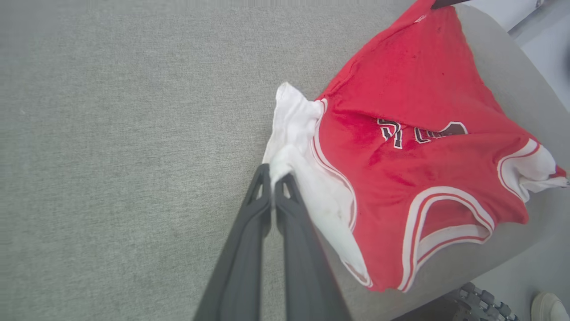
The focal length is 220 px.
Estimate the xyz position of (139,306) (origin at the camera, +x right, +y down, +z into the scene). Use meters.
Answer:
(-0.107, 0.114, 0.156)

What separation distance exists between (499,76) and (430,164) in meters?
0.303

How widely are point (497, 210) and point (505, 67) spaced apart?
1.068ft

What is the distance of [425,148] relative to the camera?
0.251m

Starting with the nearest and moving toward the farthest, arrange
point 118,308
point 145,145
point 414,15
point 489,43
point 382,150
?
point 118,308 → point 145,145 → point 382,150 → point 414,15 → point 489,43

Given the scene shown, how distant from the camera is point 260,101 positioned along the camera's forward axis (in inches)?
9.20

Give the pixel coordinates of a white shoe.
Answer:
(550, 307)

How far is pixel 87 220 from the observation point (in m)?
0.164

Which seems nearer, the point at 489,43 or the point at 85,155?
the point at 85,155

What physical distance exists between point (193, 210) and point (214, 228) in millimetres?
24

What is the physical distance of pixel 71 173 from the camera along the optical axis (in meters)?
0.172

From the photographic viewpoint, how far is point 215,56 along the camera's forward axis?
244mm

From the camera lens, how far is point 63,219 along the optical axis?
16.1 centimetres

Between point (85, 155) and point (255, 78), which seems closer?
point (85, 155)

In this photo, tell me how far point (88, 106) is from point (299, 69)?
8.61 inches

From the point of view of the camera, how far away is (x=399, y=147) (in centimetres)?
24.9

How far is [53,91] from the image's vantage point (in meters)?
0.193

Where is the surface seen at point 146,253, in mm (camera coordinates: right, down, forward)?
(-107, 78, 167)
